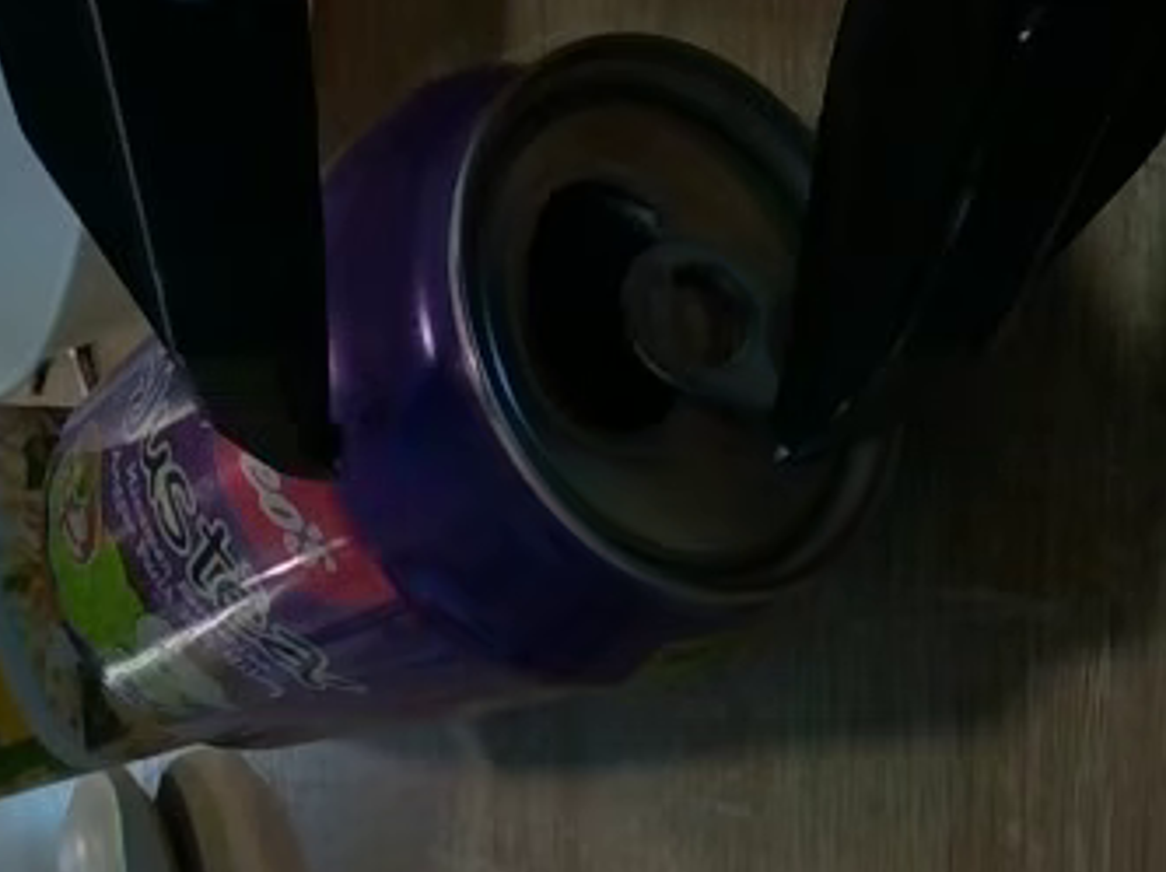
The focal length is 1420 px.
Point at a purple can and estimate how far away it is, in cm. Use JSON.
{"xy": [558, 506], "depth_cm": 11.4}
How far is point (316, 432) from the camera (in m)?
0.109
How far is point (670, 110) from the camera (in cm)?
11.5
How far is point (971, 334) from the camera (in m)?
0.088
